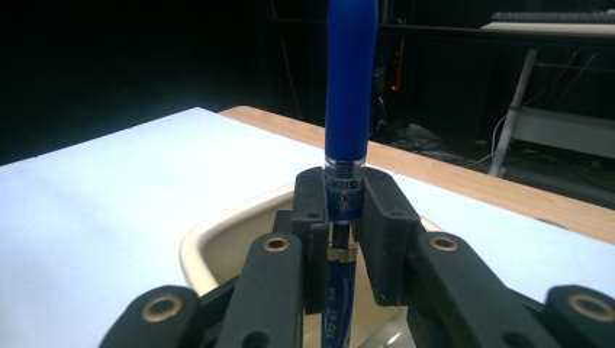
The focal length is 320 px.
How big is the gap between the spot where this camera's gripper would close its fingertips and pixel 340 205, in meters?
0.025

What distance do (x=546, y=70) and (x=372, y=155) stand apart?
156.8cm

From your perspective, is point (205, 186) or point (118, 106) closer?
point (205, 186)

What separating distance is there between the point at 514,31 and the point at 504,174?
0.984 m

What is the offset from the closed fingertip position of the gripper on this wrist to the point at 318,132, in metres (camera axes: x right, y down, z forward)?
(0.010, -0.075, 0.415)

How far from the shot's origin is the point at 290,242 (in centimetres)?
6.8

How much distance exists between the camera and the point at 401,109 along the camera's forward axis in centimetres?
210.0

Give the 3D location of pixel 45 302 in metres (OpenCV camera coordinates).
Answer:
(-0.182, 0.090, 0.218)

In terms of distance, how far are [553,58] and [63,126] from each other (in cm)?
190.7

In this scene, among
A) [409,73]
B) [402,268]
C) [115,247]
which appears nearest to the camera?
[402,268]

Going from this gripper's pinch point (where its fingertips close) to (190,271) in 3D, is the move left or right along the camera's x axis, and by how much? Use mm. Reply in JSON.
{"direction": "left", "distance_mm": 40}

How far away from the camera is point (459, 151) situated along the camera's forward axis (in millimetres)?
1761

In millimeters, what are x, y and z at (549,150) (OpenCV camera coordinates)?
(1348, -132, 1745)

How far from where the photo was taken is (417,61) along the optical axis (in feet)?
6.214

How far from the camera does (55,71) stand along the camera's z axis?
91.0 cm

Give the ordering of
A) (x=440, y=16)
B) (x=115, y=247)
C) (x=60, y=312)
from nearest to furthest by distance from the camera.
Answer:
(x=60, y=312) < (x=115, y=247) < (x=440, y=16)

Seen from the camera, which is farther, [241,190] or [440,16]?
[440,16]

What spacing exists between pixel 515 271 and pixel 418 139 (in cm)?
190.8

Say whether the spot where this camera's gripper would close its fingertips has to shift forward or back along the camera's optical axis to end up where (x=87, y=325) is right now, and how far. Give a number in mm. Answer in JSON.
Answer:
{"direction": "forward", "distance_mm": 89}

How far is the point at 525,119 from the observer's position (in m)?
1.386

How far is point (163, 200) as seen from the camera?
32.6 centimetres

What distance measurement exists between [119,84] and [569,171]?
2.105 metres

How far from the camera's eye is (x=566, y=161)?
5.588 ft

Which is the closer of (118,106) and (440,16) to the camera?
(118,106)

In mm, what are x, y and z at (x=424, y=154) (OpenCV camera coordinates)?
(685, -113, 1845)

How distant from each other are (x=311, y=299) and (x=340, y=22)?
64 mm

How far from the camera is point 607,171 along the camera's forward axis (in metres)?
1.597
